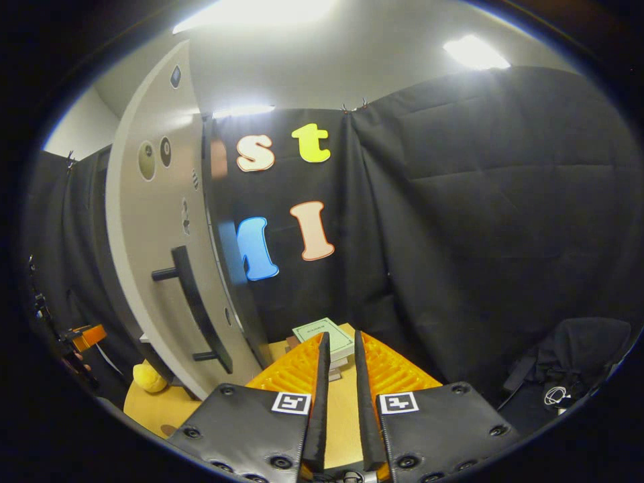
The green-topped box at (337, 338) is how far from the camera, in inches? Answer in a sentence.
Measured from the camera, the green-topped box at (337, 338) is 26.2 in away.
does the camera sit more than 20 in from the point at (454, 176)
Yes or no?
yes
For this photo, is the point at (343, 271) or the point at (465, 285) closer to the camera? Answer in a sentence.
Between the point at (343, 271) and the point at (465, 285), the one closer to the camera is the point at (465, 285).
Could you check which is nearer to the camera, the point at (316, 263) or the point at (452, 215)? Answer in a sentence.
In the depth comparison of the point at (316, 263) and the point at (452, 215), the closer one is the point at (452, 215).
Length of the straight line joining the green-topped box at (337, 338) and the point at (348, 237), in inches? Reply in plain English.
Straight-line distance, the green-topped box at (337, 338) to the point at (348, 237): 22.1 in.
I want to know how far the point at (348, 237) is from the camera. (Unit: inches) Answer in a sentence.
In this image, the depth of the point at (348, 237) is roughly 41.4 in.
The point at (329, 220) — depth, in inches? Use a full sentence.
The camera's distance to the point at (329, 220) comes out to 41.3 in.
